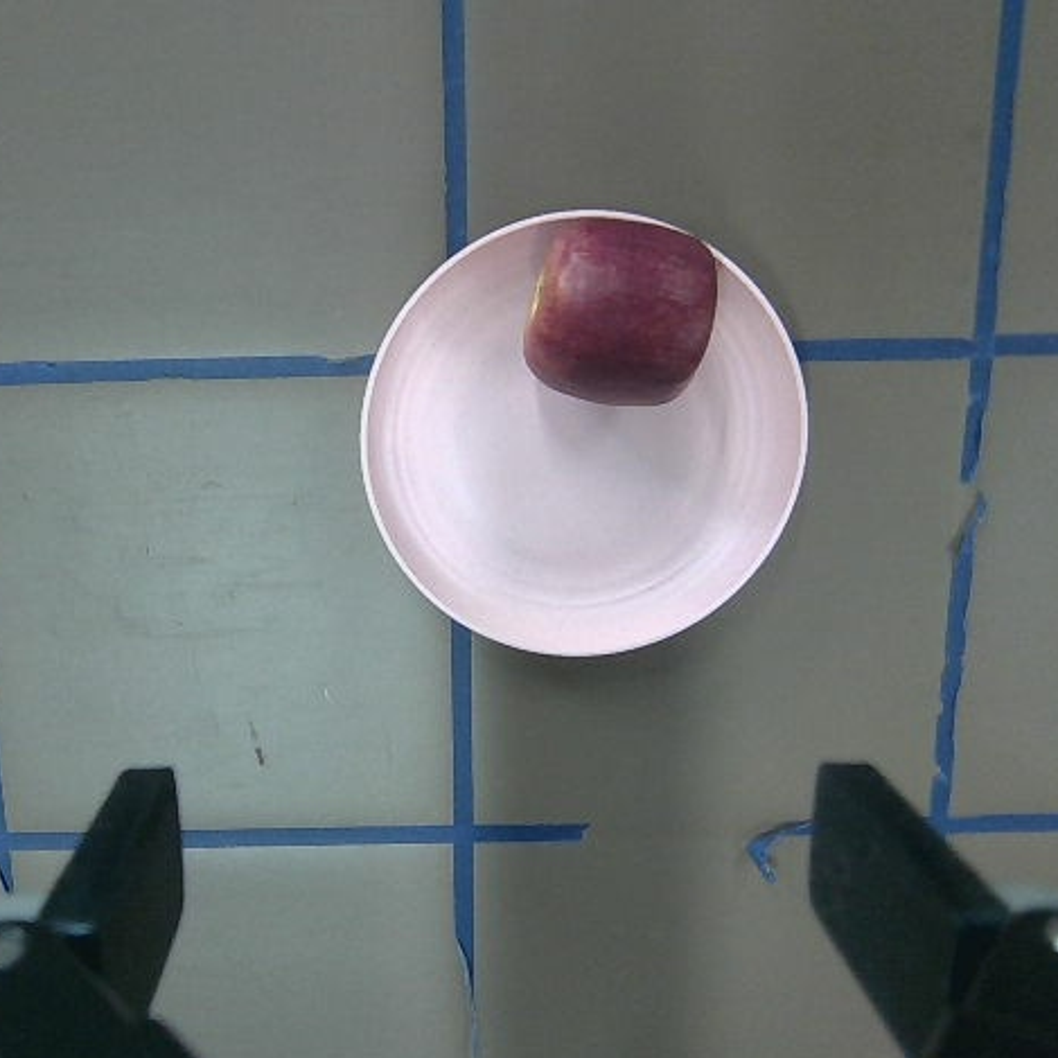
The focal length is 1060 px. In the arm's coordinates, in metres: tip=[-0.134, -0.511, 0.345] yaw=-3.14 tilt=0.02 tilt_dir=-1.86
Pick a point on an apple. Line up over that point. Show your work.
Apple: at (621, 314)
Where the gripper would land: (454, 487)
Error right in the image ≈ 0.063 m
Error up in the image ≈ 0.076 m
Image right, in the arm's axes = (cos(yaw), sin(yaw)) = (cos(-3.14), sin(-3.14)) = (-1.000, -0.002)
Image up, in the arm's axes = (-sin(yaw), cos(yaw)) = (0.002, -1.000)
Move = error right · image right + error up · image up = 0.063 · (-1.000, -0.002) + 0.076 · (0.002, -1.000) = (-0.063, -0.076) m
New position = tip + move = (-0.134, -0.511) + (-0.063, -0.076) = (-0.197, -0.587) m
Length of the move = √((-0.063)² + (-0.076)²) = 0.099 m
Lined up before moving (within 0.02 m)? 0.099 ≥ 0.02, so no
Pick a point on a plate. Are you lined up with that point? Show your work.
Plate: at (567, 524)
Where the gripper would land: (454, 487)
Error right in the image ≈ 0.053 m
Error up in the image ≈ -0.019 m
Image right, in the arm's axes = (cos(yaw), sin(yaw)) = (cos(-3.14), sin(-3.14)) = (-1.000, -0.002)
Image up, in the arm's axes = (-sin(yaw), cos(yaw)) = (0.002, -1.000)
Move = error right · image right + error up · image up = 0.053 · (-1.000, -0.002) + (-0.019) · (0.002, -1.000) = (-0.053, 0.019) m
New position = tip + move = (-0.134, -0.511) + (-0.053, 0.019) = (-0.187, -0.492) m
Length of the move = √((-0.053)² + 0.019²) = 0.056 m
Lined up (within 0.02 m)? 0.056 ≥ 0.02, so no
